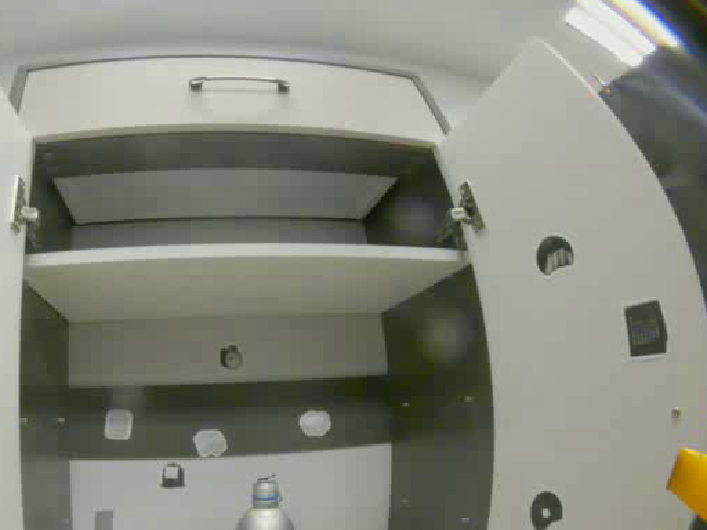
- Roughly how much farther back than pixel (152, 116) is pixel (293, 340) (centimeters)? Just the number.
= 21.9
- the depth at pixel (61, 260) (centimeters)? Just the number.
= 33.6
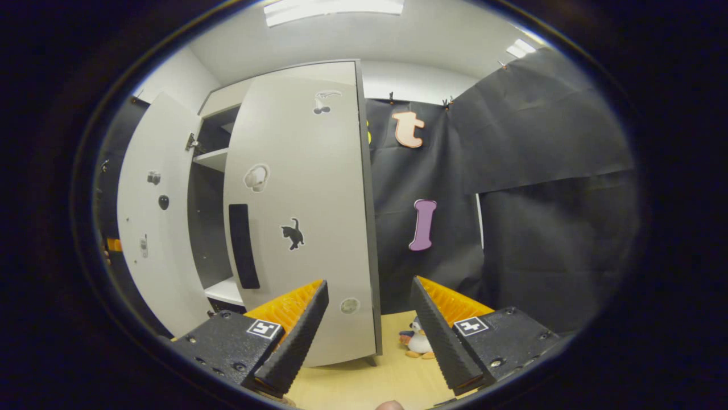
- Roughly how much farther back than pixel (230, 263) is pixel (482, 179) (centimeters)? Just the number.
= 29.9
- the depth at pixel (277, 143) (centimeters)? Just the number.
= 32.8
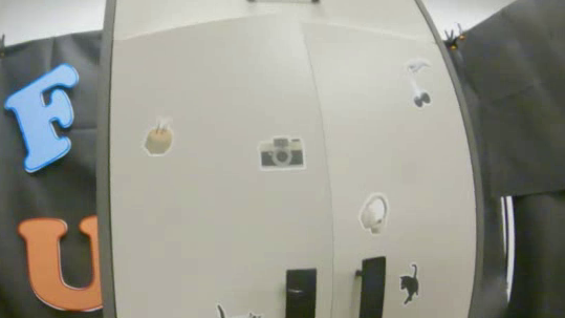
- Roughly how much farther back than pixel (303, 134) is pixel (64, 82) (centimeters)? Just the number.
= 46.8
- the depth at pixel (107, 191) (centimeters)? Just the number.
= 34.9
